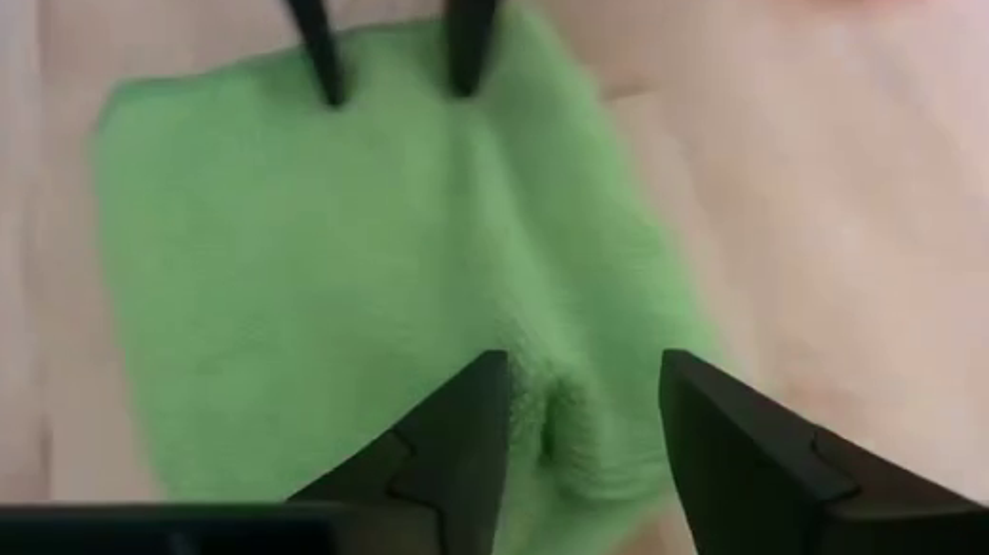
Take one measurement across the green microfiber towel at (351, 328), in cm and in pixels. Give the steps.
Physical size ~ 13.4 cm
Opposite edges: (130, 378), (676, 257)
Apparent size = sqrt((676 - 130)**2 + (378 - 257)**2) = 559 px
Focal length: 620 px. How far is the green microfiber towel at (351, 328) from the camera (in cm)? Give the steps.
Depth = focal length * physical size / apparent size = 620 * 13.4 / 559 = 14.9 cm
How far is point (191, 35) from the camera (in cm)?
19.8
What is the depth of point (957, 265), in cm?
18.3
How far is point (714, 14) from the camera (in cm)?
21.3
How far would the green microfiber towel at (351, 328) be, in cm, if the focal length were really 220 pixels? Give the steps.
Depth = focal length * physical size / apparent size = 220 * 13.4 / 559 = 5.3 cm
